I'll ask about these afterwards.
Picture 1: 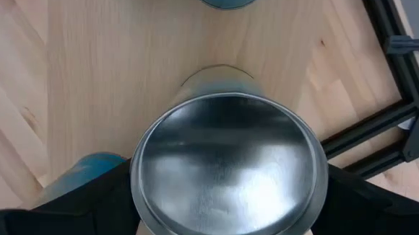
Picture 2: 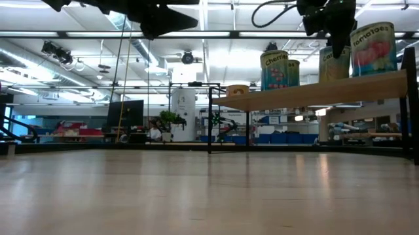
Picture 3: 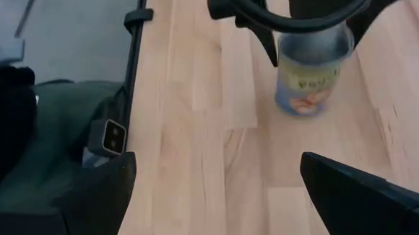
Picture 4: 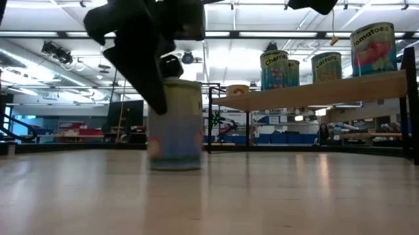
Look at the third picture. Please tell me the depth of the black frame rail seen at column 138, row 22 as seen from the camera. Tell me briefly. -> It's roughly 45.4 centimetres from the lens.
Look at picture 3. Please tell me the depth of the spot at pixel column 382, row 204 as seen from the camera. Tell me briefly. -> That's 6.8 centimetres.
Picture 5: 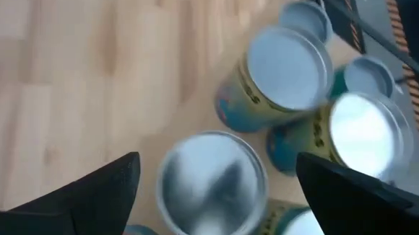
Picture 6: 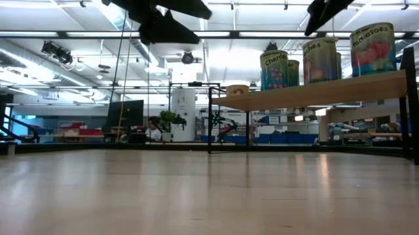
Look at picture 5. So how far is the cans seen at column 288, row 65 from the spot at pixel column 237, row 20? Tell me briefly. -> ~32.9 centimetres
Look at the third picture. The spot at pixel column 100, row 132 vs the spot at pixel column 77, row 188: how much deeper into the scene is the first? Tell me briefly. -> Looks like 24.1 centimetres.
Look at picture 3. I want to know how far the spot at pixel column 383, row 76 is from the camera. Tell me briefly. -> Its depth is about 30.3 centimetres.
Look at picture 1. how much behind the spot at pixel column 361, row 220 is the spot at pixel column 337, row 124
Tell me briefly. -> By about 27.4 centimetres.
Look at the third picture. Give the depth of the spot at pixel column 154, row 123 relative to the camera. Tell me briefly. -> Its depth is about 35.6 centimetres.
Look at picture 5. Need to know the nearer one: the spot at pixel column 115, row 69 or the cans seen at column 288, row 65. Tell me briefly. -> The cans seen at column 288, row 65 is nearer.
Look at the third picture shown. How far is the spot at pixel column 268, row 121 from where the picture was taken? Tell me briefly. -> Close to 31.5 centimetres.
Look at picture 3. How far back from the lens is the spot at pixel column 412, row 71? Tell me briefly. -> About 29.7 centimetres from the camera.
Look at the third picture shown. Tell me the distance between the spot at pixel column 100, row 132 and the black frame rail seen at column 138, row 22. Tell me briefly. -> Best guess: 25.3 centimetres.
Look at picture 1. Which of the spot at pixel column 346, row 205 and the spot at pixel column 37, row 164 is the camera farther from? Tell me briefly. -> Probably the spot at pixel column 37, row 164.
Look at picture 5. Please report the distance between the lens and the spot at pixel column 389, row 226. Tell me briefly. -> Depth: 6.4 centimetres.
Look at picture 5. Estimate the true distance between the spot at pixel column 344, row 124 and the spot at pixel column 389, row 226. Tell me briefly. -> About 12.1 centimetres.
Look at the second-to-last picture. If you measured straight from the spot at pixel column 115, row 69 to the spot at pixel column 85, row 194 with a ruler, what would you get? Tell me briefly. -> Best guess: 36.5 centimetres.
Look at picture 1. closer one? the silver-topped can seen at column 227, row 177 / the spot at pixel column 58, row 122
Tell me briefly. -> The silver-topped can seen at column 227, row 177 is closer to the camera.
